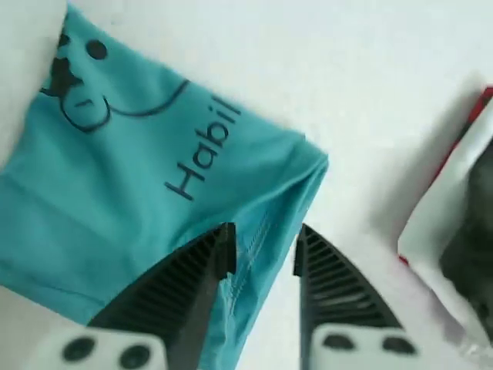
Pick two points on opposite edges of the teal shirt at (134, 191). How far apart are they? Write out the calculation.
Physical size ~ 17.5 cm
Opposite edges: (20, 137), (282, 261)
Size in the image = sqrt((282 - 20)**2 + (261 - 137)**2) = 290 px
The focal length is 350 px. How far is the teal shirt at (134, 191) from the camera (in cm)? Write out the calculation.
Depth = focal length * physical size / size in the image = 350 * 17.5 / 290 = 21.1 cm
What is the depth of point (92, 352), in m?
0.071
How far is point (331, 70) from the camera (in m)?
0.239
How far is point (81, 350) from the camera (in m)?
0.072
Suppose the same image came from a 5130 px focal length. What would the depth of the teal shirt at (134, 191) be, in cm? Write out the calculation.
Depth = focal length * physical size / size in the image = 5130 * 17.5 / 290 = 309.6 cm
